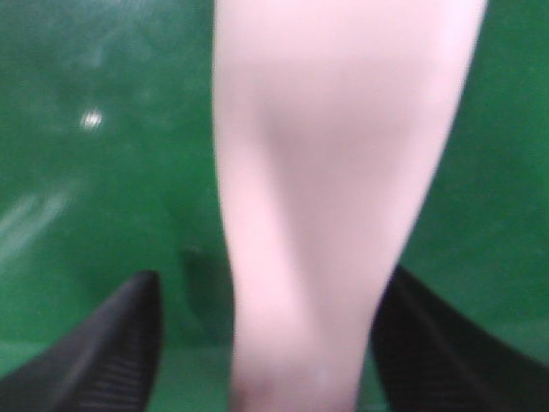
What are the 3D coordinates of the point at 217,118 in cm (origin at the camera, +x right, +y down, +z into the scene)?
(-1.2, -1.9, 10.4)

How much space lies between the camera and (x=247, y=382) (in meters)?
0.106

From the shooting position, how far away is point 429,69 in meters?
0.082

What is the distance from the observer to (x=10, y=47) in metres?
0.116

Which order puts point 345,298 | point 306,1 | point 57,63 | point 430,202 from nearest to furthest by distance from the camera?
point 306,1
point 345,298
point 57,63
point 430,202

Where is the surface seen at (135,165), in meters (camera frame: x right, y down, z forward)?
(-0.038, -0.011, 0.131)

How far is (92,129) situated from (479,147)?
104 mm

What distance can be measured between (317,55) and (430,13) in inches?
0.74

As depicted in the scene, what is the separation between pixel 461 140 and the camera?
0.432 feet

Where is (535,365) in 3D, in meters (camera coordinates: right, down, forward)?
(0.040, 0.024, 0.076)

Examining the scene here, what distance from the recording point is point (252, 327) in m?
0.103

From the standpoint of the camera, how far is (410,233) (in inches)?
5.73

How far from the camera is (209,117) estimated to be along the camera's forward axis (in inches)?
4.95

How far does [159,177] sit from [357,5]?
0.078 m

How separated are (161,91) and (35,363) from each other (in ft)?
0.234

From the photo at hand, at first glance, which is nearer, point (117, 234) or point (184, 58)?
point (184, 58)

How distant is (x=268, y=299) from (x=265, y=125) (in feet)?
0.117

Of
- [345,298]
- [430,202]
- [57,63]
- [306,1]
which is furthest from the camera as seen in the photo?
[430,202]

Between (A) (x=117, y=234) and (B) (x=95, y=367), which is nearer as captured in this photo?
(B) (x=95, y=367)

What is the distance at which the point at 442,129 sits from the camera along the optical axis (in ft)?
0.319

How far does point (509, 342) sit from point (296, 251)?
0.111m

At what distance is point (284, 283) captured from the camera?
9.7cm

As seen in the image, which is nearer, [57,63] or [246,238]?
[246,238]
